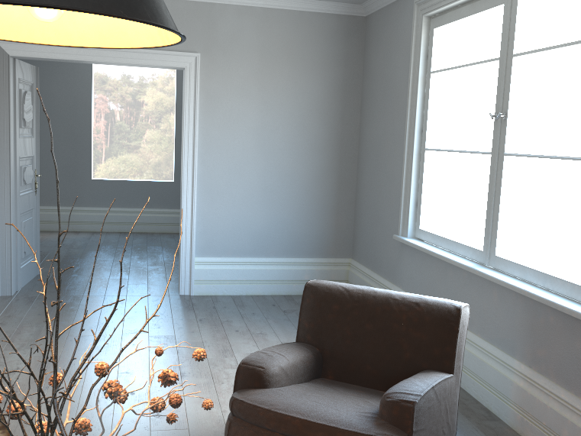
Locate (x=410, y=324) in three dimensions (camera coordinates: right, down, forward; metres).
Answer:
(0.54, 0.48, 3.03)

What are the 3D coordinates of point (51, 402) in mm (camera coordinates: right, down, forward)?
(-448, 345, 1267)

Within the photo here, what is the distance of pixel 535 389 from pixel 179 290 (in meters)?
3.74

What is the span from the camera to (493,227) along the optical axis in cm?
402

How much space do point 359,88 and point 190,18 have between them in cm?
167

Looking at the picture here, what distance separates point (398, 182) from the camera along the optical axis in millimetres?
5459

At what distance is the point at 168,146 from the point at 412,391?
1036 cm

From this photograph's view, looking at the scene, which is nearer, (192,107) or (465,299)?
(465,299)

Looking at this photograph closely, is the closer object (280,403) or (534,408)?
(280,403)

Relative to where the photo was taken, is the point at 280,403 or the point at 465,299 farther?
the point at 465,299

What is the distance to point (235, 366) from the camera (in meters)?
4.41

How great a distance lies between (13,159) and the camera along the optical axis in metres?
5.95

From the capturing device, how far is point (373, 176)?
6048 mm

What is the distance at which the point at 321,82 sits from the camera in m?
6.35

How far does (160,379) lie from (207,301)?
4.75m

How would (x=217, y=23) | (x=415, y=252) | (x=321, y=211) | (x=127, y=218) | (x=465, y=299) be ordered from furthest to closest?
1. (x=127, y=218)
2. (x=321, y=211)
3. (x=217, y=23)
4. (x=415, y=252)
5. (x=465, y=299)

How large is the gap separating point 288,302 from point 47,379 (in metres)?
2.59

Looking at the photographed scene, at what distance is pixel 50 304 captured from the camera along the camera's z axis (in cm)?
576

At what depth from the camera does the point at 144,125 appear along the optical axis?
1225cm

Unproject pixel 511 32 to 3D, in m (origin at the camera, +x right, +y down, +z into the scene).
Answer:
(1.26, -1.06, 3.89)

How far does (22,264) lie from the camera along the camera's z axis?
6.33 meters

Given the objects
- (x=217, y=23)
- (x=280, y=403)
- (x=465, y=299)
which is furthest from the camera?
(x=217, y=23)

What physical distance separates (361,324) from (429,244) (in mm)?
1900
